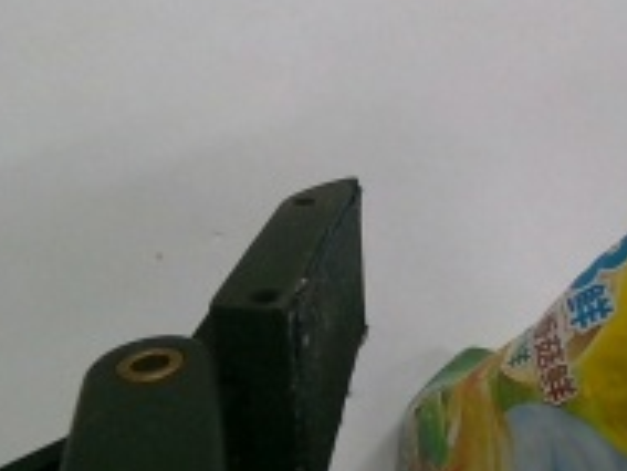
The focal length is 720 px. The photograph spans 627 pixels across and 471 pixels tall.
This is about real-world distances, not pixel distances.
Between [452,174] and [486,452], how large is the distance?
12.8 cm

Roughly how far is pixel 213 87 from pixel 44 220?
0.070 metres

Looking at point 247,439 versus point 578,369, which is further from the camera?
point 578,369

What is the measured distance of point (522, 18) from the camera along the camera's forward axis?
31.5cm

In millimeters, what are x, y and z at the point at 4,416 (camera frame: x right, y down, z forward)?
(-72, 43, 192)

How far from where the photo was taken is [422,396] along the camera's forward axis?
8.11 inches

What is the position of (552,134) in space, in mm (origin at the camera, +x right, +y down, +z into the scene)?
(100, -43, 288)

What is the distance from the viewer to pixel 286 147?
24.8 centimetres

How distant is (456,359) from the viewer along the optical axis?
0.227 metres

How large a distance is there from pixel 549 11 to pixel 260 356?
0.297m

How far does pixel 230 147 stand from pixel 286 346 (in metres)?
0.172

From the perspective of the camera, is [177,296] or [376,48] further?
[376,48]

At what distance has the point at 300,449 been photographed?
0.260ft

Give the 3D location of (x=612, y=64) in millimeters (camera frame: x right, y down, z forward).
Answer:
(141, -82, 321)

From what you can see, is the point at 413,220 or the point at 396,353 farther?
the point at 413,220

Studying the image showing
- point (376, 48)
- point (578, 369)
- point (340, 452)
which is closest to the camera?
point (578, 369)

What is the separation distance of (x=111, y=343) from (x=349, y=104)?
0.383 ft

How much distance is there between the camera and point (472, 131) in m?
0.276

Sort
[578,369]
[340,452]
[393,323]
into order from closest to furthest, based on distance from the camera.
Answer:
1. [578,369]
2. [340,452]
3. [393,323]

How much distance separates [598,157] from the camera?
0.953 ft

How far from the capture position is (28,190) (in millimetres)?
218

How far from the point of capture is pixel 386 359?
22.4cm
